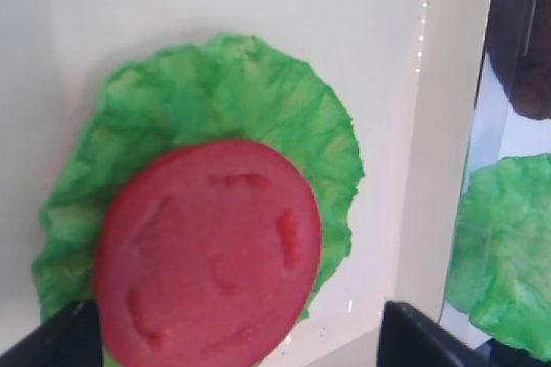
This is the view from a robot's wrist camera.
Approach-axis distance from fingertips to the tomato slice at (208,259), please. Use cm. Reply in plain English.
The fingertips would come level with the tomato slice at (208,259) after a forward move of 3.5 centimeters.
